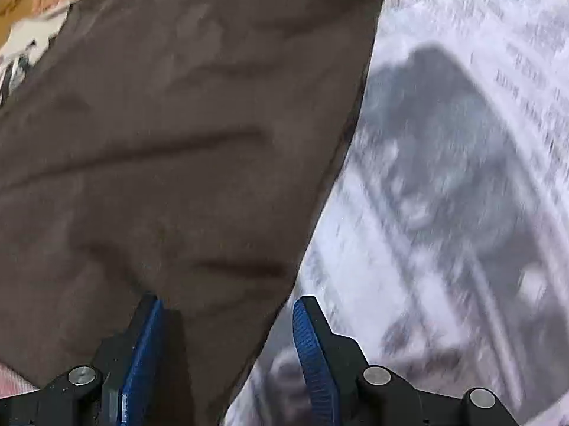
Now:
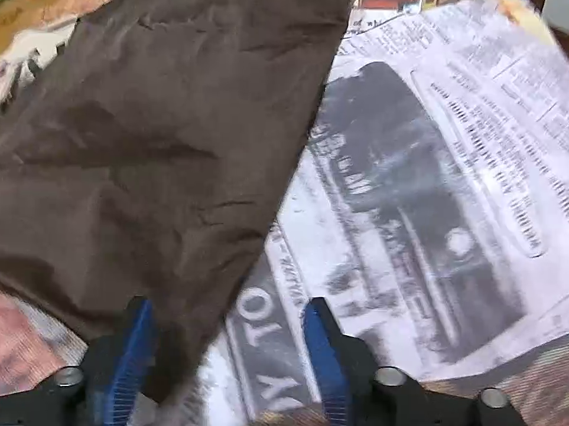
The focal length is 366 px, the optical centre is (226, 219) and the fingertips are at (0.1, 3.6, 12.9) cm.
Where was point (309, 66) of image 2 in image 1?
[343, 44]
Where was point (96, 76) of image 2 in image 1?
[93, 66]
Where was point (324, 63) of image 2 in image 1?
[360, 42]
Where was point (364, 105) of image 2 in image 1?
[418, 102]
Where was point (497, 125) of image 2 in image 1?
out of view
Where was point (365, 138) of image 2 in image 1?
[422, 147]
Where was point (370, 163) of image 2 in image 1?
[429, 183]
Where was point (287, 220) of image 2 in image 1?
[331, 258]
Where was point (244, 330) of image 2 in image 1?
[280, 400]
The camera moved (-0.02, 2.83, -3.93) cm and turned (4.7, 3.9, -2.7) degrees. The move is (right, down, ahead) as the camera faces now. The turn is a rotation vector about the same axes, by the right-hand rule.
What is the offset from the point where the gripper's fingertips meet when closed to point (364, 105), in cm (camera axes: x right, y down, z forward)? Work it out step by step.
Same point in image 1: (418, 102)
Lens distortion: noticeable, but triangulation still works here
Corrected for the turn = (418, 102) rotated by (-4.7, -3.9, 2.7) degrees = (388, 146)
Disparity in y = 146 - 105 = 41 px
Pixels from centre = 146 - 219 = -73 px
Depth = (focal length * move down - pixels from centre * move ahead) / disparity = (366 * 2.83 - (-73) * (-3.93)) / 41 = (1035.78 - 286.89) / 41 = 748.89 / 41 = 18.3 cm
Right of the camera ≈ 7.5 cm
Down from the camera ≈ -6.2 cm
Offset = (right, down, depth) - fingertips = (7.5, -6.2, 18.3) - (0.1, 3.6, 12.9) = (7.4, -9.8, 5.4) cm
Between the fingers? no
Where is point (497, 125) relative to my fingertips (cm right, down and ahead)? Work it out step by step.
Same point in image 1: out of view, so can't triangulate
Depth by eye ≈ 15.4 cm
Right of the camera ≈ 14.7 cm
Down from the camera ≈ -5.1 cm
Offset = (right, down, depth) - fingertips = (14.7, -5.1, 15.4) - (0.1, 3.6, 12.9) = (14.6, -8.7, 2.5) cm
Between the fingers? no
